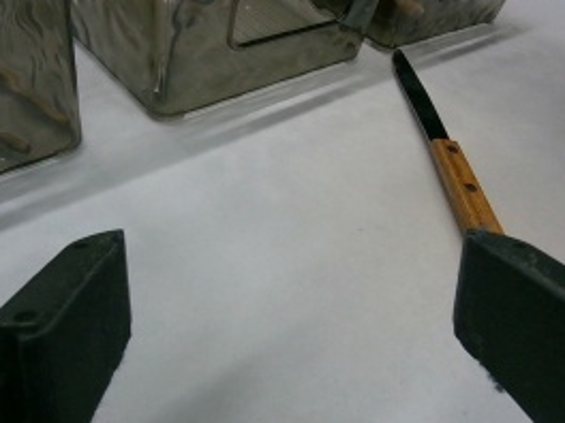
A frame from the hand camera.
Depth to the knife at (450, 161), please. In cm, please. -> 23.1 cm
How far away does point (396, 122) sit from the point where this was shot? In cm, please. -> 26.2 cm
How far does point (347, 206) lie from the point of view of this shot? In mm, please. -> 208 mm
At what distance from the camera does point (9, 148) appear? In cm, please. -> 16.7 cm
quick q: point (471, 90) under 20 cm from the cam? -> nope
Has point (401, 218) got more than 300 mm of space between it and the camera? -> nope
